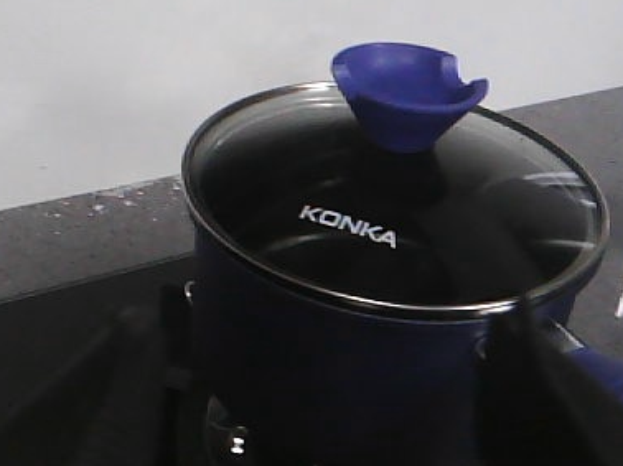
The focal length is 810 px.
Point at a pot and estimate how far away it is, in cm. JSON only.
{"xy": [378, 214], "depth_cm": 28.6}
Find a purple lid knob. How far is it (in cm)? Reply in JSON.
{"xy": [421, 78], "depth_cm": 32.0}
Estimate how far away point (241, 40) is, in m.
0.571
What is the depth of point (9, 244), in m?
0.505
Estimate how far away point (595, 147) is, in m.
0.674
